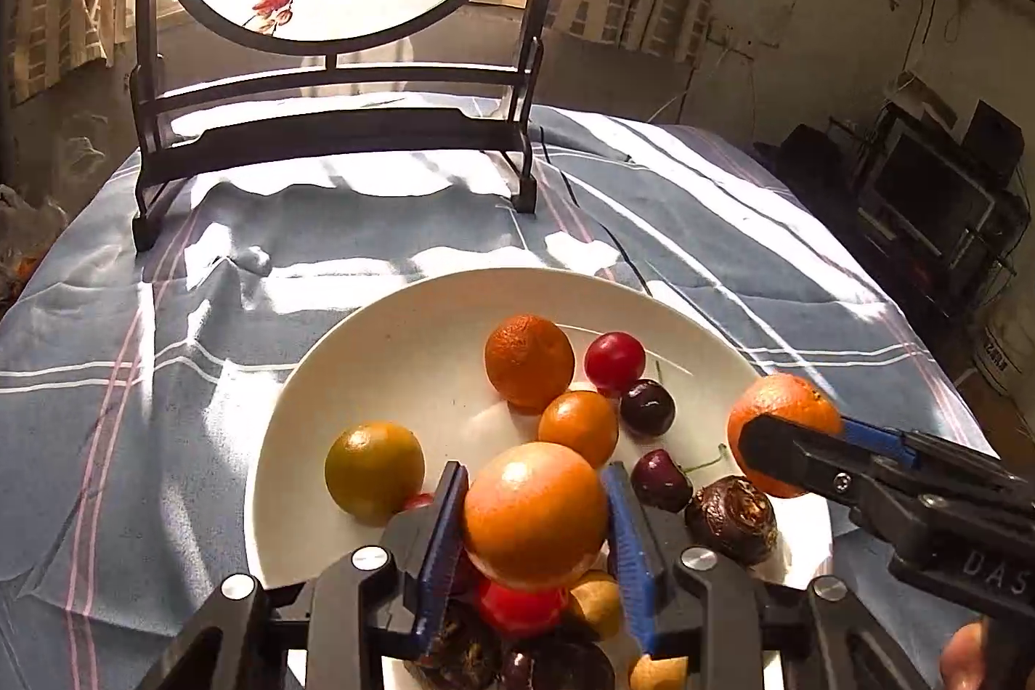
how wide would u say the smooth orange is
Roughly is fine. 3 cm.
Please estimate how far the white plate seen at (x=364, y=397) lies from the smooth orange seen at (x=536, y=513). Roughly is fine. 13 cm.
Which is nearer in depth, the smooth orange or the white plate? The smooth orange.
